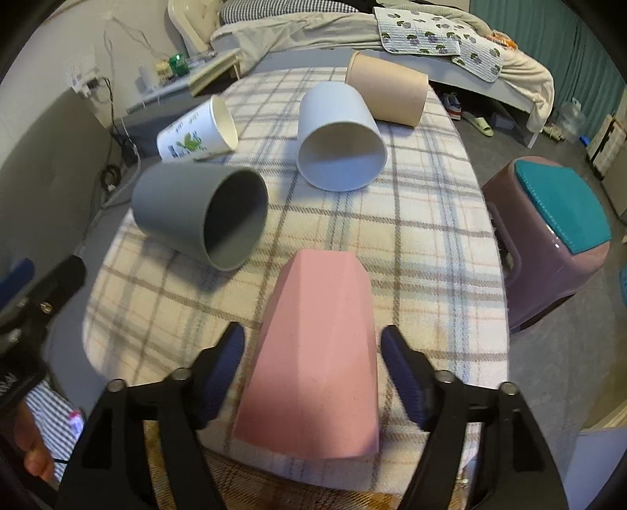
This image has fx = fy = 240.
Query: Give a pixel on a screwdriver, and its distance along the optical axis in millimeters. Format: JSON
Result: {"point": null, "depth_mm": null}
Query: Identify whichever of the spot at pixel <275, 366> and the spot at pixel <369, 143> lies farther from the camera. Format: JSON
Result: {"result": "spot at pixel <369, 143>"}
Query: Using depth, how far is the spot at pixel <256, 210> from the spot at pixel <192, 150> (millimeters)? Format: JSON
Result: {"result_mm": 124}
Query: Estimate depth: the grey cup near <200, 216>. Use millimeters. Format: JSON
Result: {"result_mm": 122}
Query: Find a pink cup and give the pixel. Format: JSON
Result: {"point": [319, 365]}
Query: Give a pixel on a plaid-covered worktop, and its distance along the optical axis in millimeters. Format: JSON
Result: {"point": [426, 235], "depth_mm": 173}
